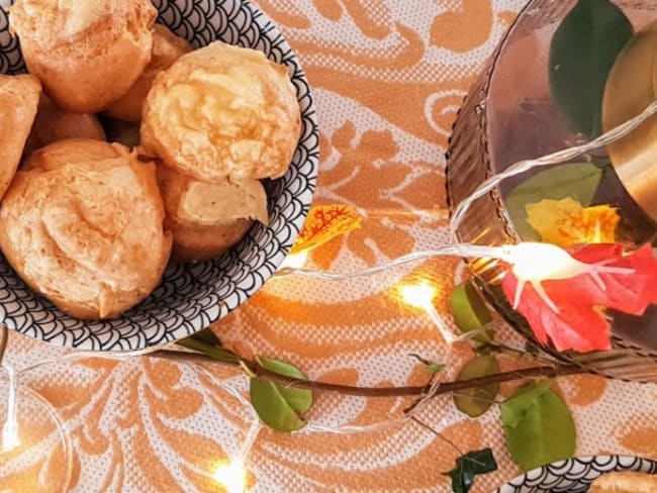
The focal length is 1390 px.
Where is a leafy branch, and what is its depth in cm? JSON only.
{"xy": [376, 392], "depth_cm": 52.9}
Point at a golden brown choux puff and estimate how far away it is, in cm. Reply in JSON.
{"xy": [222, 114], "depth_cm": 44.4}
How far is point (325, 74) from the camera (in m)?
0.559
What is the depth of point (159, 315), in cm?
46.5
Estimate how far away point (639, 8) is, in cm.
50.0
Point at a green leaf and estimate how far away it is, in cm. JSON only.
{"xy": [552, 190], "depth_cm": 50.0}
